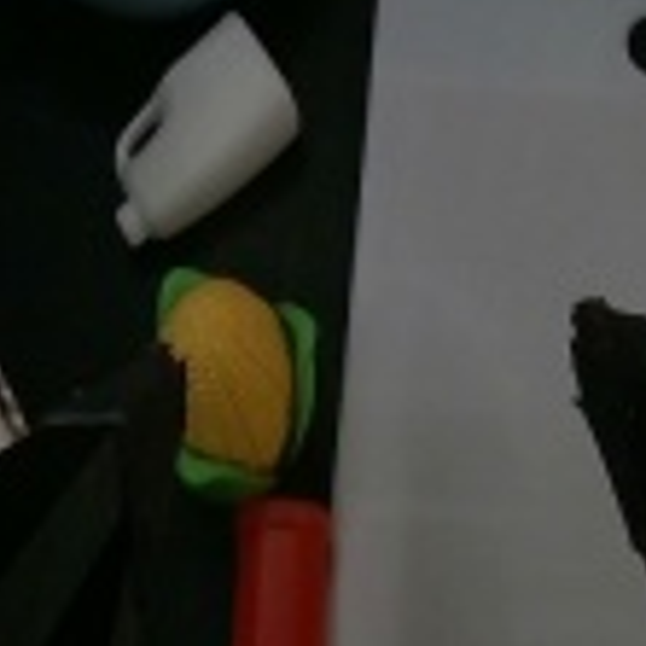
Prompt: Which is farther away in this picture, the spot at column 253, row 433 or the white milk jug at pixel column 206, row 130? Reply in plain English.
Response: The white milk jug at pixel column 206, row 130, it's more distant.

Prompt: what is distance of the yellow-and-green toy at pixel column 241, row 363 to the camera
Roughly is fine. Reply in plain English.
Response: Estimated at 255 millimetres.

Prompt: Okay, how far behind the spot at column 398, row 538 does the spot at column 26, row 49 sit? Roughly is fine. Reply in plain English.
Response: By about 72 millimetres.

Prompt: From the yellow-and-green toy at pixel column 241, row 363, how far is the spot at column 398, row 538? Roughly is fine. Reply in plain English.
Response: roughly 82 millimetres

